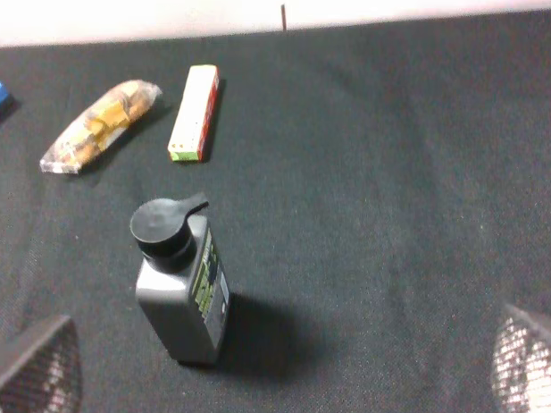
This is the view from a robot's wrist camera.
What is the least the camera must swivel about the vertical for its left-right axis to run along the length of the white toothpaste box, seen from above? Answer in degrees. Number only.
85
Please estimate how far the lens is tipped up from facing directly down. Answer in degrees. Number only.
40
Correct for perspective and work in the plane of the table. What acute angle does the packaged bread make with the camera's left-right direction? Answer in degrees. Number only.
47
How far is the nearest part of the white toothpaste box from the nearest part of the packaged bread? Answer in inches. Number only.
1
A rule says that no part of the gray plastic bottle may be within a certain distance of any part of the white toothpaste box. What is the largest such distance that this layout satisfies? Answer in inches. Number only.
6
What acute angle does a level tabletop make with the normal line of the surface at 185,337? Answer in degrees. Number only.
1
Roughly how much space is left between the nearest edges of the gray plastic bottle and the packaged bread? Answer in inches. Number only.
8
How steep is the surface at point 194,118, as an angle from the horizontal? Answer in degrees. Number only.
1
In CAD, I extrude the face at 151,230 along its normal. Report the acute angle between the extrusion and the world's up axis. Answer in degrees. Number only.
2
